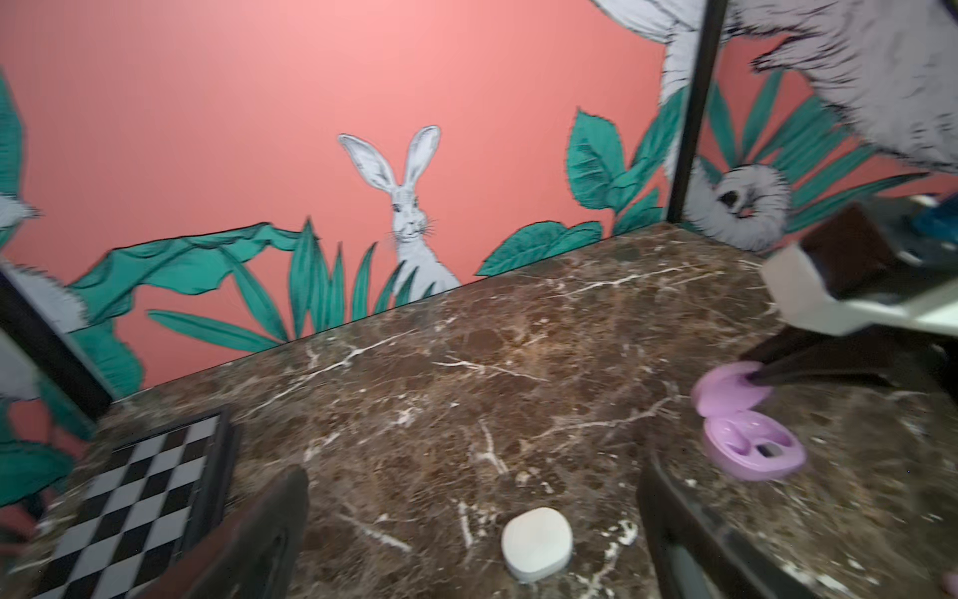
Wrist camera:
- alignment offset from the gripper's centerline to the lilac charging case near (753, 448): Right: 7 inches, down: 4 inches.
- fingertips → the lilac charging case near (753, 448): 9 inches.
